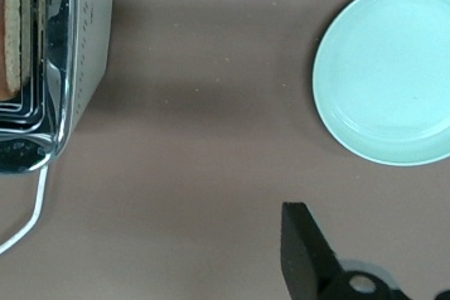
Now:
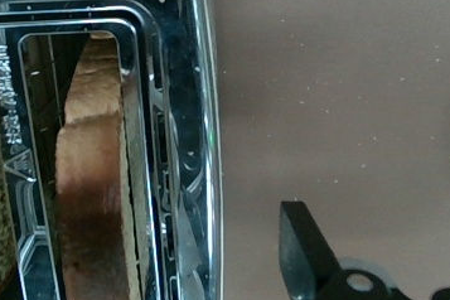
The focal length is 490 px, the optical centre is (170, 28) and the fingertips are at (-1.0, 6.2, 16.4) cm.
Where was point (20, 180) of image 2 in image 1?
out of view
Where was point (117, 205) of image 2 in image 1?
out of view
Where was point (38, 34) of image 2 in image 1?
out of view
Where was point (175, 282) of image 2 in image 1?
[42, 76]
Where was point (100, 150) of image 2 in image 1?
out of view
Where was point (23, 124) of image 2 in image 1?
out of view
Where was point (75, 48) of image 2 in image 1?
out of view
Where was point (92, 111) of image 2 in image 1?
out of view
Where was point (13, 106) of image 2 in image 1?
out of view
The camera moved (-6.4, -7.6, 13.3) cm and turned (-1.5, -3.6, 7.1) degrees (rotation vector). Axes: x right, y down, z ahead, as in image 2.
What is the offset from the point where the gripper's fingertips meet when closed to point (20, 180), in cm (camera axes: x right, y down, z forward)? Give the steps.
In image 1: out of view, so can't triangulate
Estimated depth ≈ 19.6 cm
Right of the camera = (x - centre x) · depth / focal length = (20 - 170) · 19.6 / 490 = -6.0 cm
Down from the camera = (y - centre y) · depth / focal length = (180 - 28) · 19.6 / 490 = 6.1 cm
Offset = (right, down, depth) - fingertips = (-6.0, 6.1, 19.6) - (-1.0, 6.2, 16.4) = (-5.0, -0.1, 3.2) cm
If I closed now, would that point be between the fingertips? no
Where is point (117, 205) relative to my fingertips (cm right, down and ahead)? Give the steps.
In image 1: out of view, so can't triangulate
Estimated depth ≈ 14.9 cm
Right of the camera = (x - centre x) · depth / focal length = (117 - 170) · 14.9 / 490 = -1.6 cm
Down from the camera = (y - centre y) · depth / focal length = (205 - 28) · 14.9 / 490 = 5.4 cm
Offset = (right, down, depth) - fingertips = (-1.6, 5.4, 14.9) - (-1.0, 6.2, 16.4) = (-0.6, -0.8, -1.5) cm
If I closed now, would that point be between the fingertips? yes
